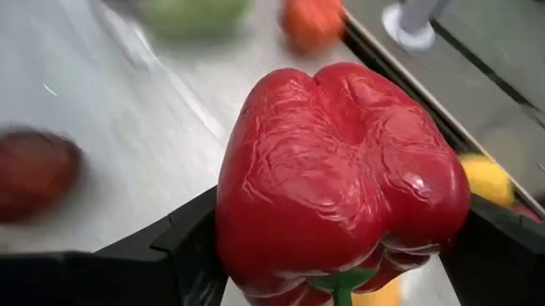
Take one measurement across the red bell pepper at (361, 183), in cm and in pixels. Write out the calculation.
True size ≈ 6.1 cm
Edge pixels: (218, 183), (467, 183)
Size in the image = 467 − 218 = 249 px
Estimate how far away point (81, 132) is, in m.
0.294
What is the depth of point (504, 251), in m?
0.067
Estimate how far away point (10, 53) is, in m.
0.316
